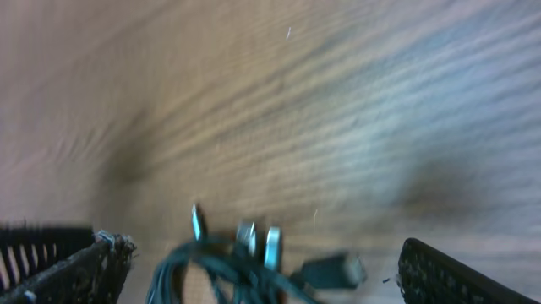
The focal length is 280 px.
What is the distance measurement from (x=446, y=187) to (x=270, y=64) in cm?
12.9

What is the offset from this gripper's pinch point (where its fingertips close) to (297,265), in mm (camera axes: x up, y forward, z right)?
(-38, 78, 19)

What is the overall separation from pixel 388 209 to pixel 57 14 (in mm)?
436

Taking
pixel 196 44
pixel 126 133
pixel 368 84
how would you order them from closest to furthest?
pixel 368 84 < pixel 196 44 < pixel 126 133

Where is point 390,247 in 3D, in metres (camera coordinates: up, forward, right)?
(-0.053, 0.148, 0.067)

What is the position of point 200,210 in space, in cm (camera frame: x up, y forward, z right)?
(-4.6, 21.3, -5.2)

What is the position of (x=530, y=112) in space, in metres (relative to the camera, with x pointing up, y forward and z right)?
(0.017, 0.123, 0.119)

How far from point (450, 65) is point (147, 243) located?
25.6cm

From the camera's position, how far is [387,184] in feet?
0.49

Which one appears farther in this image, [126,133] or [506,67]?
[126,133]

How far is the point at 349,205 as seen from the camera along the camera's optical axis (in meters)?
0.16

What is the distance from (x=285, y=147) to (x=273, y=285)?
0.09 meters

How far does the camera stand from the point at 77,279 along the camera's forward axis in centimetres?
6.7

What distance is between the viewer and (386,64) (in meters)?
0.15

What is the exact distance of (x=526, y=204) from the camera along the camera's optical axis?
0.12 m

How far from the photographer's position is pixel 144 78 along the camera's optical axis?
254 millimetres

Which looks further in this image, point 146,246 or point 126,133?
point 126,133

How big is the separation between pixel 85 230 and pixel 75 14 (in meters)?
0.28

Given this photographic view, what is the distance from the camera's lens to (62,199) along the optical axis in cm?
31.2

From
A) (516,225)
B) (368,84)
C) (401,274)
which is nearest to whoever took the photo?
(401,274)

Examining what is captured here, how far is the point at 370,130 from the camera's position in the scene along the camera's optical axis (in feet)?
0.51

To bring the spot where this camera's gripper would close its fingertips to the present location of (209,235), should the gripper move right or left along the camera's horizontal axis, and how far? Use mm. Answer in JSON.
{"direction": "left", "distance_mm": 44}

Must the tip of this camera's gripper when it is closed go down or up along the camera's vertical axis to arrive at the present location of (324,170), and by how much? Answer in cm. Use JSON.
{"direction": "up", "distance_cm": 2.3}

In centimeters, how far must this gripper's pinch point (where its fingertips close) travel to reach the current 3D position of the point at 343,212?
8.0

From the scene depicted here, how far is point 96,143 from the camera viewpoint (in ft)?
0.94

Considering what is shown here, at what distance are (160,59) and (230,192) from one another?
0.457 ft
